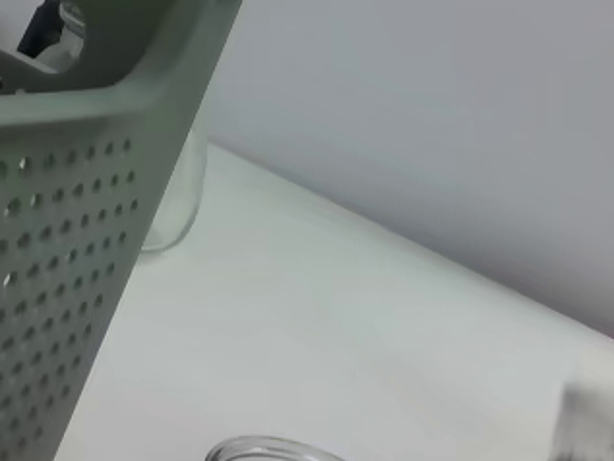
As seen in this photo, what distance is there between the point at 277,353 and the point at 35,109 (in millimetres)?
363

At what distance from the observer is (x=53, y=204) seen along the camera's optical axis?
0.900ft

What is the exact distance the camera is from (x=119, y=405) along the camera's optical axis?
470mm

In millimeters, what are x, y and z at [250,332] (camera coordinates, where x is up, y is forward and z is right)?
(-51, 598, -28)

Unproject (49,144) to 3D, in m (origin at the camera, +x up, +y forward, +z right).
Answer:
(0.019, 0.258, -0.057)

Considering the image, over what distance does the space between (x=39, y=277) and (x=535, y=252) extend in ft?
2.142

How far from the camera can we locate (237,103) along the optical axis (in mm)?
944

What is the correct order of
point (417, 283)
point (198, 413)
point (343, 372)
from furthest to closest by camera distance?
1. point (417, 283)
2. point (343, 372)
3. point (198, 413)

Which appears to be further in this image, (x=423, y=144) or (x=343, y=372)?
(x=423, y=144)

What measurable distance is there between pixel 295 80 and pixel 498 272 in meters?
0.213

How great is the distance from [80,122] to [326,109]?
68.2cm

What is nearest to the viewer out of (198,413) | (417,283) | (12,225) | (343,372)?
(12,225)

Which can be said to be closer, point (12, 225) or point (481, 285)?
point (12, 225)

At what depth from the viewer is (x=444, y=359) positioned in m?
0.673

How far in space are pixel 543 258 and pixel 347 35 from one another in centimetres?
22.2

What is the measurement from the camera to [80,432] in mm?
438

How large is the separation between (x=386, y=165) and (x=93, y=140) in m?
0.649

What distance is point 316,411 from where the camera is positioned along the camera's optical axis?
0.538 metres

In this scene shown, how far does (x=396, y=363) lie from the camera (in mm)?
637

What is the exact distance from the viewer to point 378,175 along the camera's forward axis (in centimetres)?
92.0

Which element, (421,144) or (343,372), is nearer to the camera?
(343,372)

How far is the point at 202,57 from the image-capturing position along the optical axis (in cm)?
31.1

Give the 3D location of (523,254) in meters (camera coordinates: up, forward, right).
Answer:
(-0.017, 0.898, 0.159)
